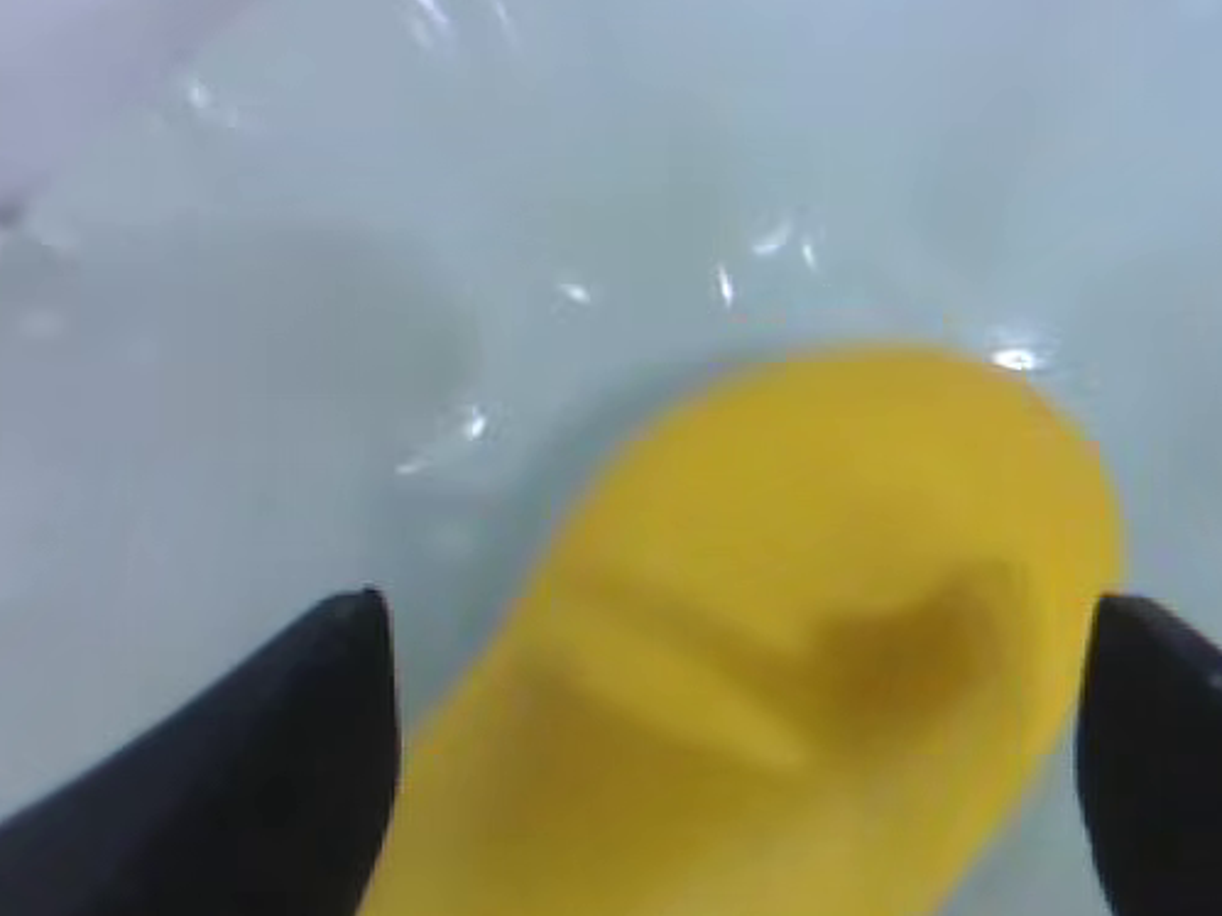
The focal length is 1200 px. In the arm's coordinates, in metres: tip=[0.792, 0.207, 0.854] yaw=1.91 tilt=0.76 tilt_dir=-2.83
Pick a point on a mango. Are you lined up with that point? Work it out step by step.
Mango: at (782, 647)
Where the gripper would land, going straight down: (725, 692)
Offset right in the picture ~ 0.007 m
Offset up in the picture ~ 0.005 m
Picture right, in the arm's axes = (cos(yaw), sin(yaw)) = (cos(1.91), sin(1.91)) = (-0.333, 0.943)
Picture up, in the arm's axes = (-sin(yaw), cos(yaw)) = (-0.943, -0.333)
Move = offset right * picture right + offset up * picture up = 0.007 * (-0.333, 0.943) + 0.005 * (-0.943, -0.333) = (-0.007, 0.005) m
Goal = tip + move = (0.792, 0.207) + (-0.007, 0.005) = (0.785, 0.212) m
Length of the move = sqrt((-0.007)**2 + 0.005**2) = 0.009 m
Lined up (within 0.02 m)? 0.009 < 0.02, so yes
